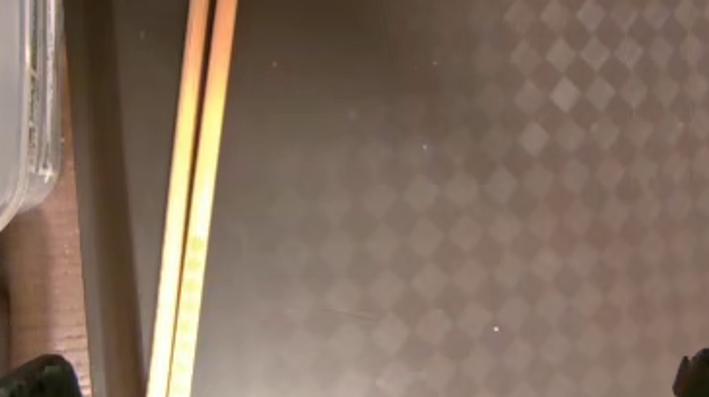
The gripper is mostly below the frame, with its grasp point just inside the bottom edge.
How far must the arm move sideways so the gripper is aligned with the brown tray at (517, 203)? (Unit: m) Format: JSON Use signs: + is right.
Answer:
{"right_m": 0.058}
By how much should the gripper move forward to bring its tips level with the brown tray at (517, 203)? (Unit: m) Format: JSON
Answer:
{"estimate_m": 0.160}
